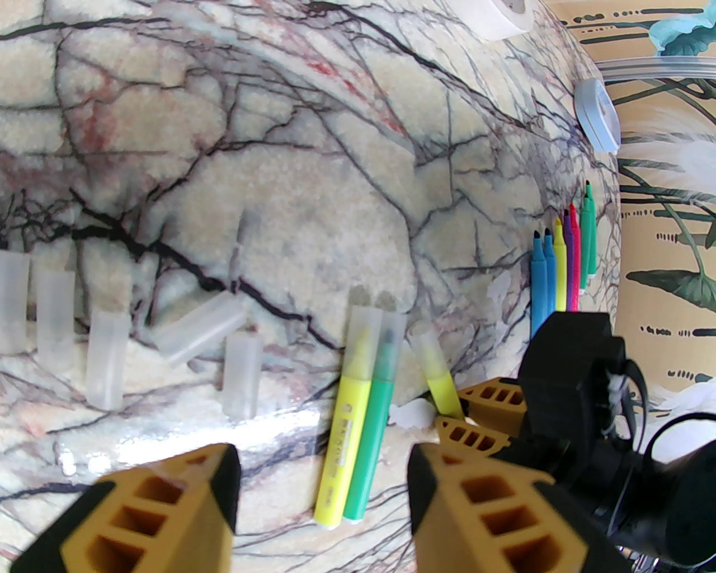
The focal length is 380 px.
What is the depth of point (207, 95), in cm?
13.4
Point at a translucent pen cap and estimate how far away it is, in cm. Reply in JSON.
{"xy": [364, 325], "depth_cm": 17.8}
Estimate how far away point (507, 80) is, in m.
0.25
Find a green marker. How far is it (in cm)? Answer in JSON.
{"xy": [394, 321], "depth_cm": 18.4}
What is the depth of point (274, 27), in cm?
14.5
